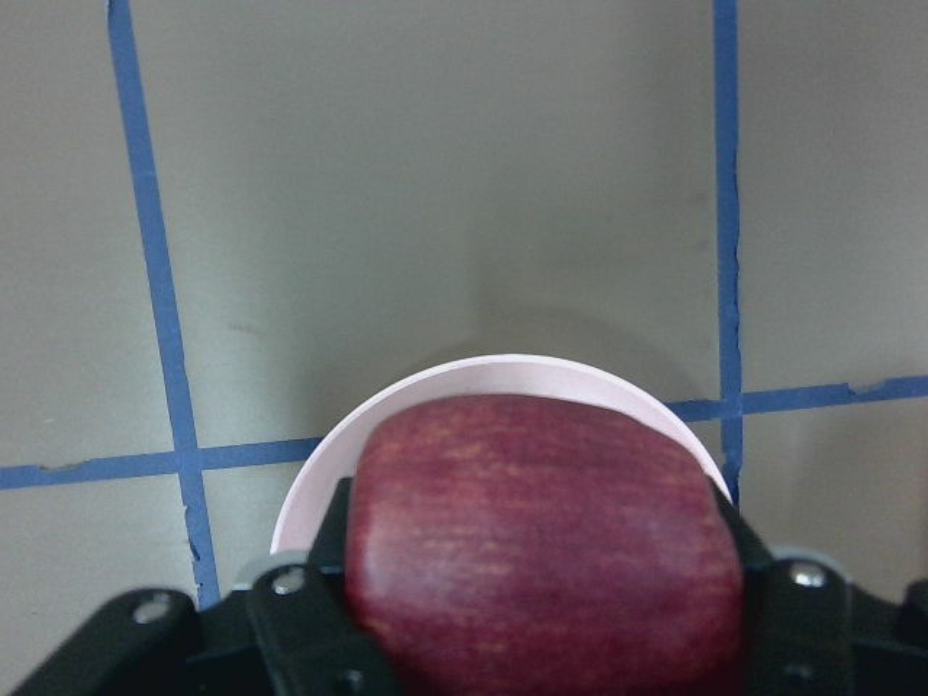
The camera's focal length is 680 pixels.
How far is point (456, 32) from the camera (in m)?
0.274
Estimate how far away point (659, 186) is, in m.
0.288
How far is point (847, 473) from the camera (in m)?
0.313
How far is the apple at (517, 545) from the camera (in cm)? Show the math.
Actual span ≈ 6.8 cm
Opposite edges: (347, 545), (734, 545)
Span in pixels = 734 − 347 = 387 px
Depth = focal length × actual span / span in pixels = 680 × 6.8 / 387 = 11.9 cm
